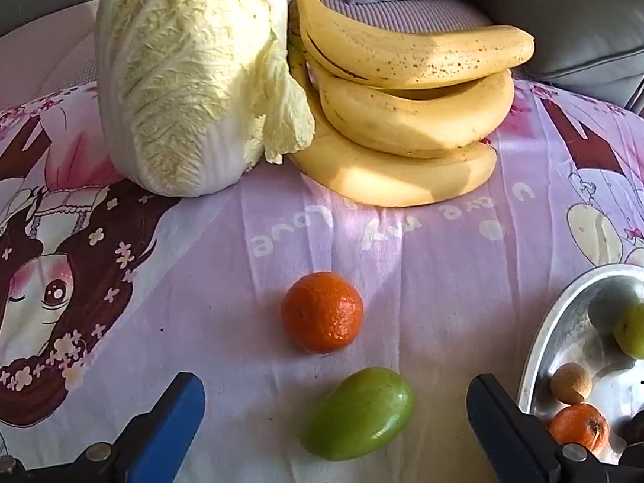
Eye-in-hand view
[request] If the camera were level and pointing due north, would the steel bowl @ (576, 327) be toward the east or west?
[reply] east
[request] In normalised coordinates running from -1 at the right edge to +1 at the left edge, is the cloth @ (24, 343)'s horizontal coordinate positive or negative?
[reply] positive
